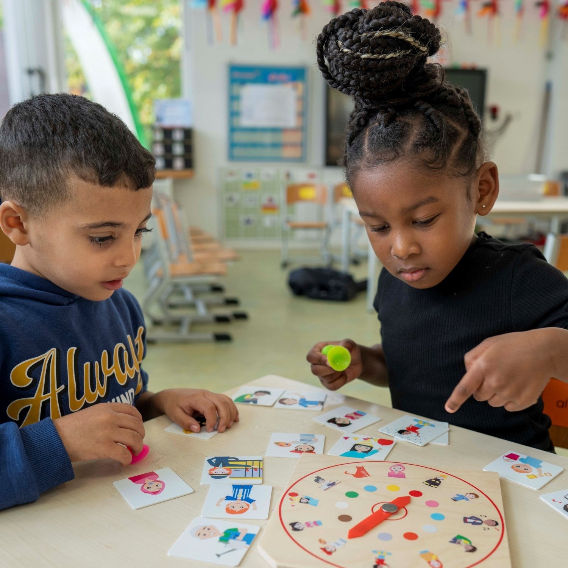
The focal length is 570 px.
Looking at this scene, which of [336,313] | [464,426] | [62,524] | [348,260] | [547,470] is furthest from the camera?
[348,260]

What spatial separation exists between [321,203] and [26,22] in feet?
9.50

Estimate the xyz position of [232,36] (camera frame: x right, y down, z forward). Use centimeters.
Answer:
(-55, -261, 603)

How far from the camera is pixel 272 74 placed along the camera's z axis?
6.16 m

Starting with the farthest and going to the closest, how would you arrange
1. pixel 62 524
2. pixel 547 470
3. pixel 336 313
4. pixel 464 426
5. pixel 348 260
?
pixel 348 260
pixel 336 313
pixel 464 426
pixel 547 470
pixel 62 524

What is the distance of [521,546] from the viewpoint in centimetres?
55

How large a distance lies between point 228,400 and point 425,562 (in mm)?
405

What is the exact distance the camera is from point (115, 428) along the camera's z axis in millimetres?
699

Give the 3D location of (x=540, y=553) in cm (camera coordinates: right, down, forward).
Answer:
(24, 26, 55)

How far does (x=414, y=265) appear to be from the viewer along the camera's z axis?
0.87m

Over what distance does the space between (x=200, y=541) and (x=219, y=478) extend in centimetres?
12

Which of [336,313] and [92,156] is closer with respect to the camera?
[92,156]

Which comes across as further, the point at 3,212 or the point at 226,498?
the point at 3,212

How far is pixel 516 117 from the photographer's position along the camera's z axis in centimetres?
659

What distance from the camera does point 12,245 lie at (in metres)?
1.29

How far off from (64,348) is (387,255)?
495 mm

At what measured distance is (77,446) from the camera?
26.7 inches

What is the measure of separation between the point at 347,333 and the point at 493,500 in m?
2.81

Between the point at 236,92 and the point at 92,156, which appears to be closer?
the point at 92,156

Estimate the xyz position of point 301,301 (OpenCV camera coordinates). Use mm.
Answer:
(127, 127, 4219)

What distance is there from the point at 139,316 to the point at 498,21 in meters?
6.63

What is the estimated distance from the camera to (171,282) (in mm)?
3215

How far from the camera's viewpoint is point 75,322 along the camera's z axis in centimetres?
85
